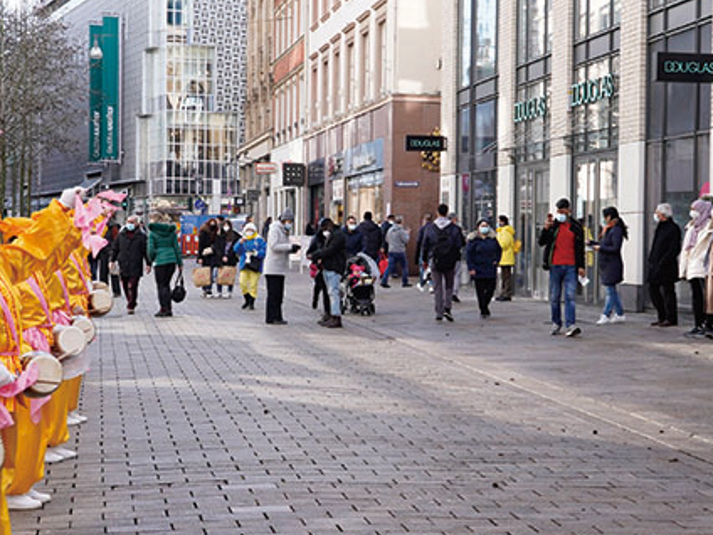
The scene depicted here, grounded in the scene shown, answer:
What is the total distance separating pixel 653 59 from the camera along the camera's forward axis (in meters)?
22.5

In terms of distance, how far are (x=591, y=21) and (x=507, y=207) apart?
527cm

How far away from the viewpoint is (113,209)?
10977 millimetres

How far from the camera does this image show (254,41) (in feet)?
227

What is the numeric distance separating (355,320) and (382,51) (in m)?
20.0

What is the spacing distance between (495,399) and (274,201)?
46.8 meters

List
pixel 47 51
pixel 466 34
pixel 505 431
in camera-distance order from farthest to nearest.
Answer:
pixel 47 51
pixel 466 34
pixel 505 431

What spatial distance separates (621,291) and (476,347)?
6106 mm

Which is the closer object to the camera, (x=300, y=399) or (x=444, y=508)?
(x=444, y=508)

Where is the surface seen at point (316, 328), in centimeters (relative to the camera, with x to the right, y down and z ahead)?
(-59, 91, 2083)

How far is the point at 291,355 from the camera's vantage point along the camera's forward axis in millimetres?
16278

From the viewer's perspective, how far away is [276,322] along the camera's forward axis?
21.6 metres

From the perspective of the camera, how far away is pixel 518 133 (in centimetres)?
2858

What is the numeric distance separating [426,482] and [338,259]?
1310cm

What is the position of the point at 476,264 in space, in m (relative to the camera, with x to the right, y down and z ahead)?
(1.93, -0.04, 22.80)

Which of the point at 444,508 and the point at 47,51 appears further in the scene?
the point at 47,51

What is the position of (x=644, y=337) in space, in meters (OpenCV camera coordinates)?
(3.73, 0.91, 18.52)

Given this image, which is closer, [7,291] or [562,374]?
[7,291]

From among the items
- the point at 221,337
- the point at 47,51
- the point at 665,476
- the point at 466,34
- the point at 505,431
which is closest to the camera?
the point at 665,476

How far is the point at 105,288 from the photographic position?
10.9m

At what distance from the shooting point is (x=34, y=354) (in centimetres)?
586

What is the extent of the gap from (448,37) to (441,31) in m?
4.52

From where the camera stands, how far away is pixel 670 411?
1148 cm
